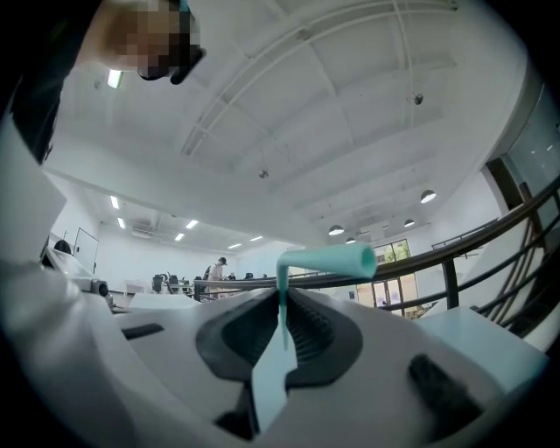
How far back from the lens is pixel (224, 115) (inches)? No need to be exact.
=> 76in
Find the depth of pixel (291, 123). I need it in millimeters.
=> 2286mm
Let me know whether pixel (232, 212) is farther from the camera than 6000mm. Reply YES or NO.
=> NO
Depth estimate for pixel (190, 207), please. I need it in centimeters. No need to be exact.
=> 230cm
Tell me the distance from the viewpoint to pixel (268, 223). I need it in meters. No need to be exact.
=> 4.03m
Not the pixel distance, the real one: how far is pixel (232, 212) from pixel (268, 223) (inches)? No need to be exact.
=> 49in
